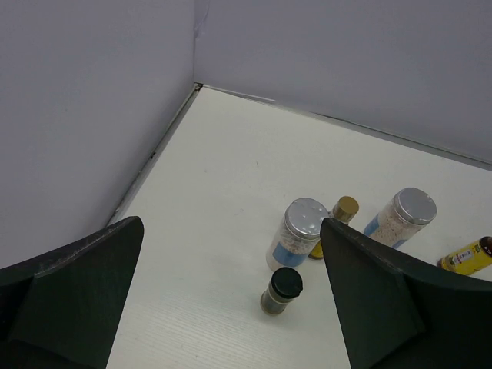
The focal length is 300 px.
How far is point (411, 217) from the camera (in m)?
0.406
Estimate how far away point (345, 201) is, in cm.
40.2
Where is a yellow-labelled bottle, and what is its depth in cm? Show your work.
Pixel: (472, 257)
Edge pixels: (462, 247), (474, 271)
Size in pixels = √((474 − 462)² + (271 − 247)²) = 27 px
Physical size ≈ 4.0 cm
Distance from the camera = focal length × physical size ÷ size in pixels = 300 × 4.0 ÷ 27 = 44.4 cm
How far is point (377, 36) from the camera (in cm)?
58.1
